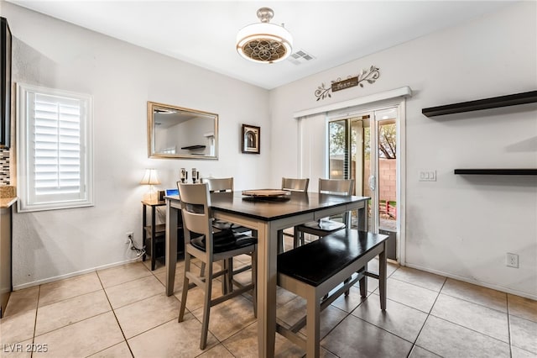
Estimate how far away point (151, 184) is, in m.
2.926
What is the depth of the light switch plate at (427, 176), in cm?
275.4
